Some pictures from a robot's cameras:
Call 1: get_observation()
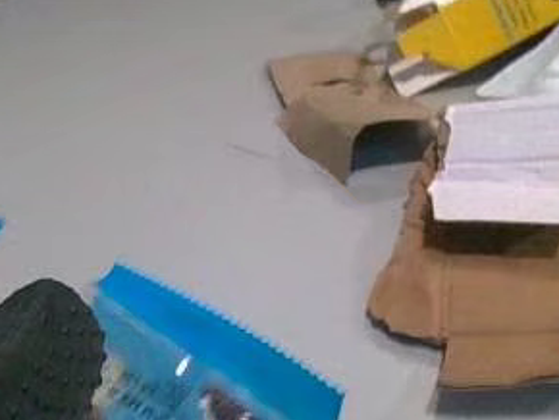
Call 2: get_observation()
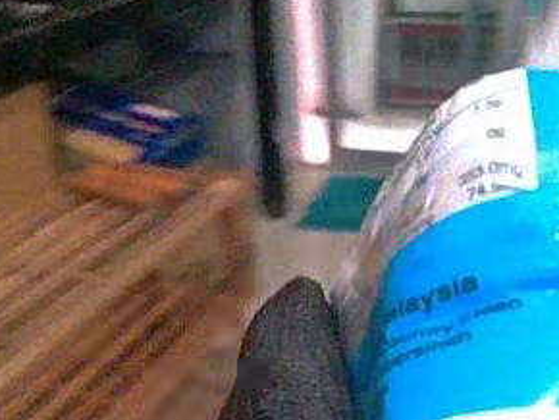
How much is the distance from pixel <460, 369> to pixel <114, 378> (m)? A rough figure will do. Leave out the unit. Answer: 1.00
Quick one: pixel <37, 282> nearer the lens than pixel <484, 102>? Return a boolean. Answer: false
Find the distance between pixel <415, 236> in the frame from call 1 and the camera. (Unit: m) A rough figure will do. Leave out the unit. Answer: 0.25
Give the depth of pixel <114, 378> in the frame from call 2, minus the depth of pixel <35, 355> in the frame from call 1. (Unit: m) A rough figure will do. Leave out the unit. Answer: 0.94
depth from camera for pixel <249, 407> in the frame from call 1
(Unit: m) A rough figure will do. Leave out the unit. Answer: 0.18
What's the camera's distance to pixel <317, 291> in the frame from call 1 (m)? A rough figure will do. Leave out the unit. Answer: 0.24
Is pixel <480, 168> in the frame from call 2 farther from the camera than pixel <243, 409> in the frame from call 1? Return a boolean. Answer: false
